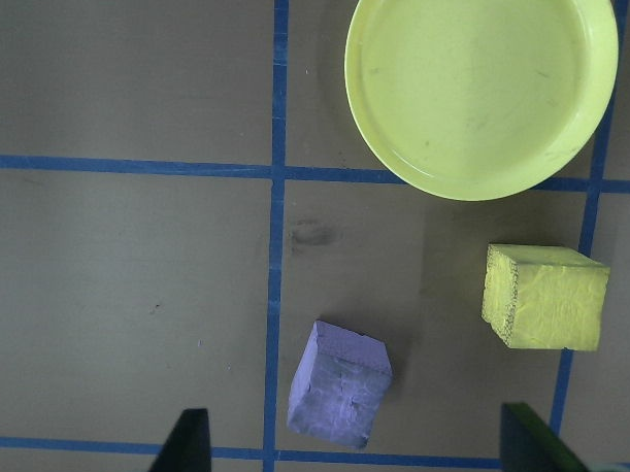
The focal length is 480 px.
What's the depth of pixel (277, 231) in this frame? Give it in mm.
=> about 368 mm
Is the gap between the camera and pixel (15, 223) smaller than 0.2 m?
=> no
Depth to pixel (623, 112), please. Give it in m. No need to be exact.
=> about 0.35 m
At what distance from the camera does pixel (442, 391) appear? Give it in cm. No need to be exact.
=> about 39 cm
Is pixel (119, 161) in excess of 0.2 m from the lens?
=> yes
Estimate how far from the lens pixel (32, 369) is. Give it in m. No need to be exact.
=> about 0.39 m
